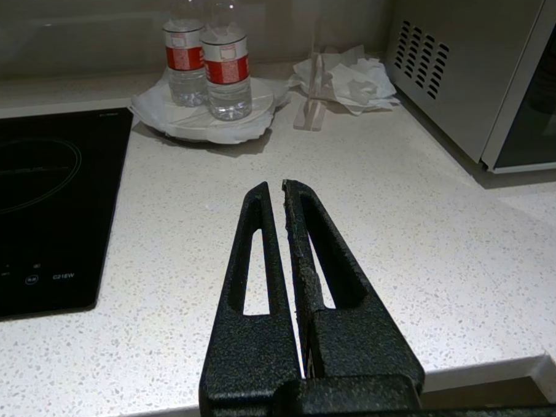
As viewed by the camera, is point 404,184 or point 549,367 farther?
point 404,184

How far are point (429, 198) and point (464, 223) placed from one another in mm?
52

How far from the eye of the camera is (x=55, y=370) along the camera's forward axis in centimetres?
32.3

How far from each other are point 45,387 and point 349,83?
0.594 metres

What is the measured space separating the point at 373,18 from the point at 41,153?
619 mm

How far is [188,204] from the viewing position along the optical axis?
1.607ft

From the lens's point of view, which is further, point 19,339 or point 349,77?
point 349,77

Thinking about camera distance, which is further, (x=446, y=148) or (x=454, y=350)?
(x=446, y=148)

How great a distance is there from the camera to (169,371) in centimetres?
32.7

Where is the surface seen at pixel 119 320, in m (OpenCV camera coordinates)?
(-0.149, 0.105, 0.362)

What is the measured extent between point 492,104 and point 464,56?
82mm

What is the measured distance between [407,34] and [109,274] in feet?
1.907

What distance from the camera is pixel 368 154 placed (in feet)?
1.918

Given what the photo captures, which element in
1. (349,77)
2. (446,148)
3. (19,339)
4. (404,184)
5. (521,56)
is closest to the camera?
(19,339)

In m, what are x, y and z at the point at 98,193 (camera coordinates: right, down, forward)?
(-0.233, -0.019, 0.496)

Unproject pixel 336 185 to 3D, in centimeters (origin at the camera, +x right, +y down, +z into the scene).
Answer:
(7.5, -3.1, 52.8)

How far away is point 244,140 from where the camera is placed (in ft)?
1.840

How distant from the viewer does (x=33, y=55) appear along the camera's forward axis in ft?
2.160

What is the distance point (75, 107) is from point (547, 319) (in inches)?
29.03

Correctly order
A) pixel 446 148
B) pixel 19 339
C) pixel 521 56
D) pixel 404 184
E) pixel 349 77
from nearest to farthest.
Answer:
1. pixel 19 339
2. pixel 521 56
3. pixel 404 184
4. pixel 446 148
5. pixel 349 77

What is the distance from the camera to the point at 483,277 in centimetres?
41.8

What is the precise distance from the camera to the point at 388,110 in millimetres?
688

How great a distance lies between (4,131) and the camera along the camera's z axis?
61.3 cm
